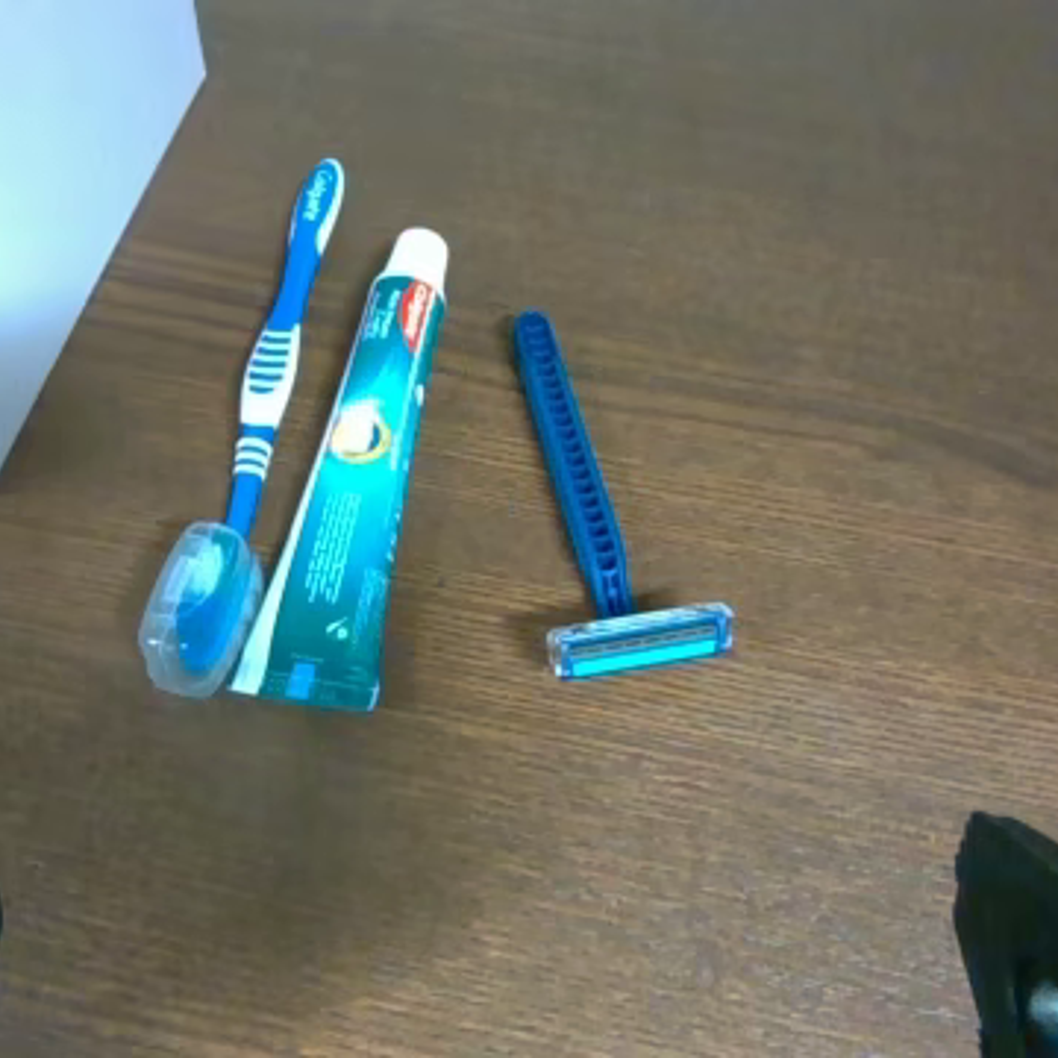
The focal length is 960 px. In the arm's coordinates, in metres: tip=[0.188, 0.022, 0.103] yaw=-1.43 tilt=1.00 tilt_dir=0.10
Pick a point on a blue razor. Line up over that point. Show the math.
Blue razor: at (633, 642)
Where the gripper would land: (418, 1006)
Offset right in the image ≈ 0.047 m
Offset up in the image ≈ 0.075 m
Image right, in the arm's axes = (cos(yaw), sin(yaw)) = (cos(-1.43), sin(-1.43)) = (0.140, -0.990)
Image up, in the arm's axes = (-sin(yaw), cos(yaw)) = (0.990, 0.140)
Move = offset right · image right + offset up · image up = 0.047 · (0.140, -0.990) + 0.075 · (0.990, 0.140) = (0.081, -0.036) m
Target = tip + move = (0.188, 0.022) + (0.081, -0.036) = (0.269, -0.014) m
Length of the move = √(0.081² + (-0.036)²) = 0.089 m
Lined up before the move (within 0.02 m)? 0.089 ≥ 0.02, so no
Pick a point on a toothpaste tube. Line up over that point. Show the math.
Toothpaste tube: at (315, 648)
Where the gripper would land: (418, 1006)
Offset right in the image ≈ -0.026 m
Offset up in the image ≈ 0.073 m
Image right, in the arm's axes = (cos(yaw), sin(yaw)) = (cos(-1.43), sin(-1.43)) = (0.140, -0.990)
Image up, in the arm's axes = (-sin(yaw), cos(yaw)) = (0.990, 0.140)
Move = offset right · image right + offset up · image up = -0.026 · (0.140, -0.990) + 0.073 · (0.990, 0.140) = (0.069, 0.036) m
Target = tip + move = (0.188, 0.022) + (0.069, 0.036) = (0.257, 0.058) m
Length of the move = √(0.069² + 0.036²) = 0.078 m
Lined up before the move (within 0.02 m)? 0.078 ≥ 0.02, so no
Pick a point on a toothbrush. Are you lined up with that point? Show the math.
Toothbrush: at (210, 586)
Where the gripper would land: (418, 1006)
Offset right in the image ≈ -0.050 m
Offset up in the image ≈ 0.083 m
Image right, in the arm's axes = (cos(yaw), sin(yaw)) = (cos(-1.43), sin(-1.43)) = (0.140, -0.990)
Image up, in the arm's axes = (-sin(yaw), cos(yaw)) = (0.990, 0.140)
Move = offset right · image right + offset up · image up = -0.050 · (0.140, -0.990) + 0.083 · (0.990, 0.140) = (0.075, 0.061) m
Target = tip + move = (0.188, 0.022) + (0.075, 0.061) = (0.263, 0.083) m
Length of the move = √(0.075² + 0.061²) = 0.097 m
Lined up (within 0.02 m)? 0.097 ≥ 0.02, so no
